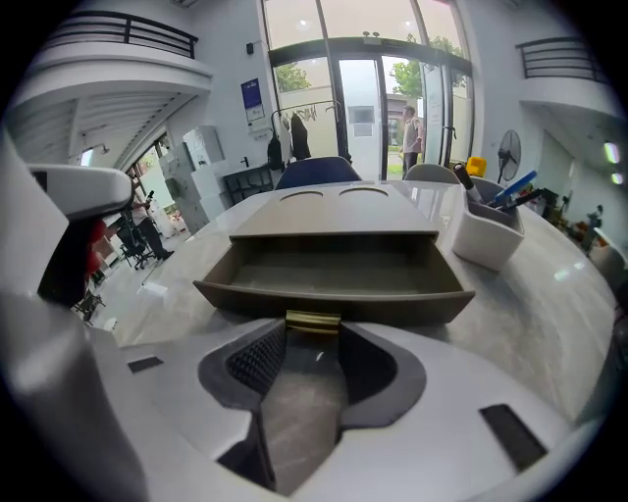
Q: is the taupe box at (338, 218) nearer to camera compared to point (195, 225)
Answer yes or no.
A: yes
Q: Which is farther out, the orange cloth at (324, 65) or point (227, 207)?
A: There isn't an orange cloth in this view.
